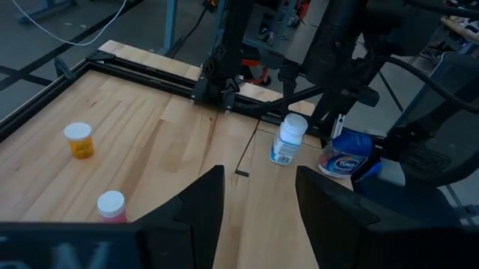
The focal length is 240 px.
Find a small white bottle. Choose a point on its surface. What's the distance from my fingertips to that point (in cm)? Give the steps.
Where the fingertips would meet: at (263, 179), depth ≈ 11.0 cm
Small white bottle: at (288, 139), depth ≈ 40.6 cm
Ahead = object depth - fingertip depth = 40.6 - 11.0 = 29.6 cm
Right of the fingertips ≈ 6.9 cm
Down from the fingertips ≈ -1.5 cm
Total distance = √(ahead² + right² + down²) = √(29.6² + 6.9² + (-1.5)²) = 30.4 cm
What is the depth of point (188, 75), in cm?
81.6
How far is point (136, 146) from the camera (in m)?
0.562
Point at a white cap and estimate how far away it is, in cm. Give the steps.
Location: (110, 202)
Edges: (111, 190), (111, 217)
Size in the image = 217 - 190 = 27 px
Real size ≈ 4.1 cm
Depth = focal length × real size / size in the image = 240 × 4.1 / 27 = 36.4 cm
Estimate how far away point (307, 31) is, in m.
4.173
